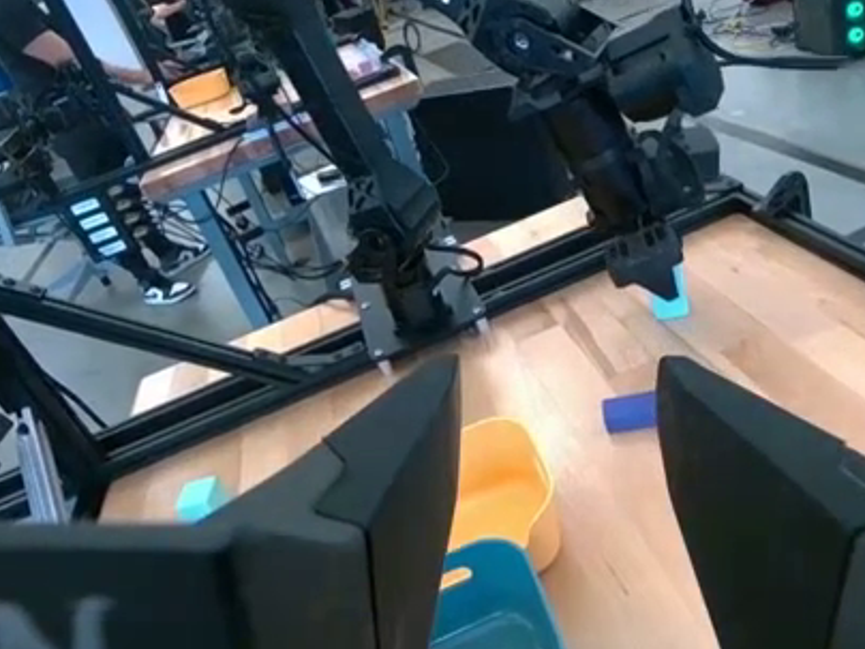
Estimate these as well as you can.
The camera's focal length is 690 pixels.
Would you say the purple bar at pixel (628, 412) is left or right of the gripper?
right

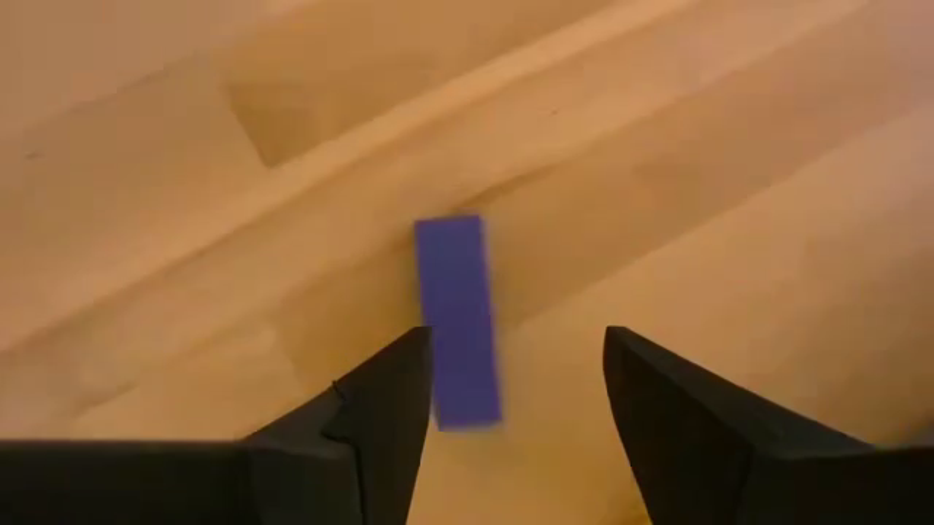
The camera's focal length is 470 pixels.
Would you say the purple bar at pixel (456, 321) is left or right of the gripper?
left

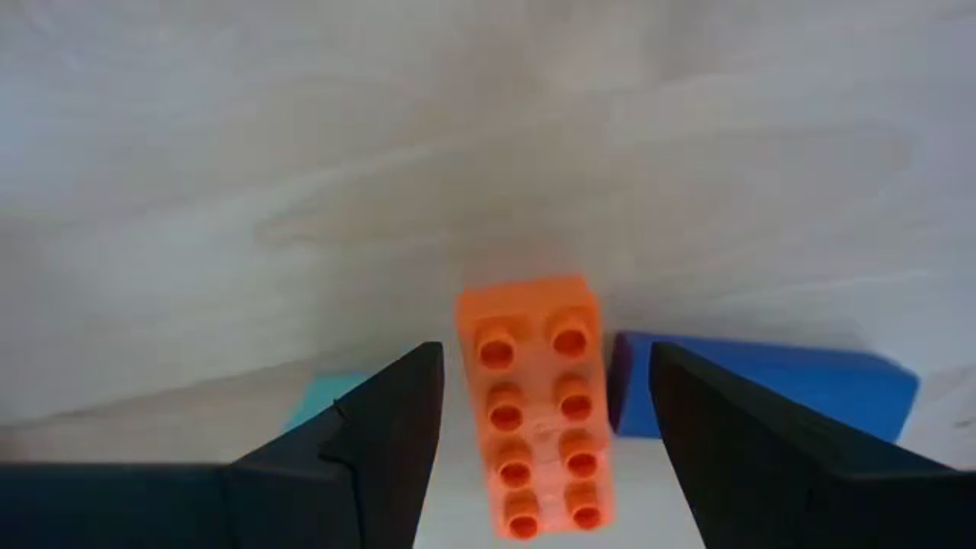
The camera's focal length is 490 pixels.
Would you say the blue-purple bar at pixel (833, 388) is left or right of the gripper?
right

